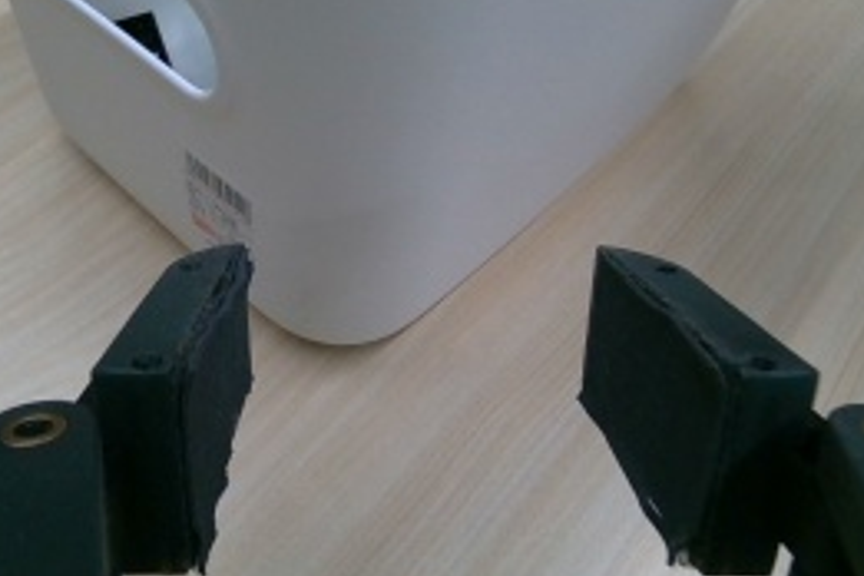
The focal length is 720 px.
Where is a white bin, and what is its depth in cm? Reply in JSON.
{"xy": [435, 28], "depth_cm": 12.2}
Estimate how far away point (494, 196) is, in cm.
19.9
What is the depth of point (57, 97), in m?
0.236
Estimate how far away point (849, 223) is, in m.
0.280
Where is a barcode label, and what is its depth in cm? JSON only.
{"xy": [223, 210], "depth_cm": 18.8}
